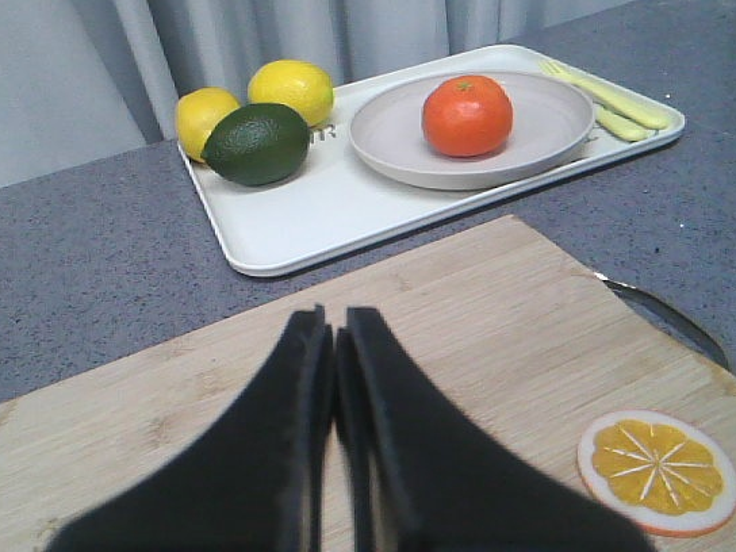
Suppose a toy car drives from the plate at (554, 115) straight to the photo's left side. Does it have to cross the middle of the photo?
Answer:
yes
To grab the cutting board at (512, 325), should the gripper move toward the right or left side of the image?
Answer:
right
